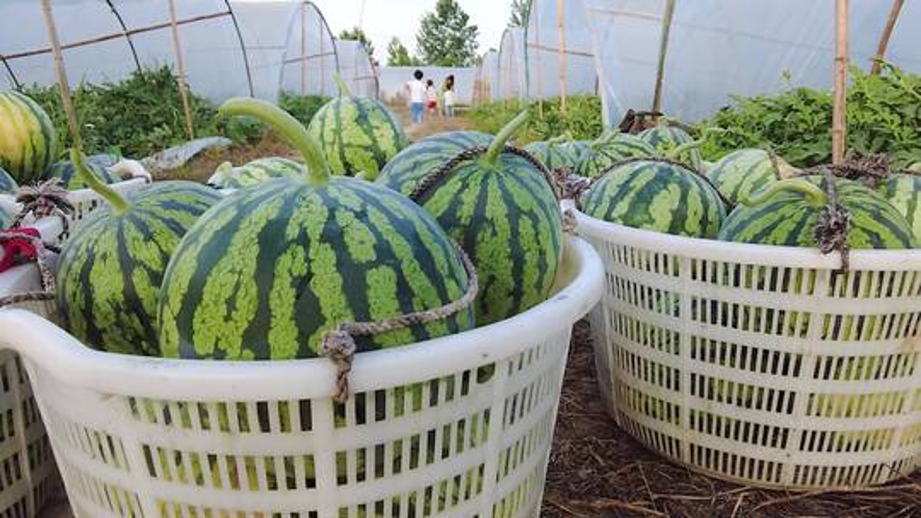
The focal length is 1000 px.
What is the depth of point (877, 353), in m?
1.18
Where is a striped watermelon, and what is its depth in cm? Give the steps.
Position in the image: (306, 263)
Edges: (166, 280), (452, 246)
Span in the image = √((452 − 166)² + (280 − 246)²) = 288 px
Real span ≈ 23.5 cm
Depth = focal length × real span ÷ span in the image = 1000 × 23.5 ÷ 288 = 81.6 cm
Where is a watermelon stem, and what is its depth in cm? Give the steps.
Position in the image: (283, 130)
Edges: (234, 97), (328, 169)
Span in the image = √((328 − 234)² + (169 − 97)²) = 118 px
Real span ≈ 9.9 cm
Depth = focal length × real span ÷ span in the image = 1000 × 9.9 ÷ 118 = 83.9 cm
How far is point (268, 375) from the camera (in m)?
0.71
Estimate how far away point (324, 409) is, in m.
0.74
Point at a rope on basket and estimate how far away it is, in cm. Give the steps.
Position in the image: (352, 329)
Edges: (333, 362), (476, 276)
Span in the image = √((476 − 333)² + (362 − 276)²) = 167 px
Real span ≈ 11.9 cm
Depth = focal length × real span ÷ span in the image = 1000 × 11.9 ÷ 167 = 71.3 cm
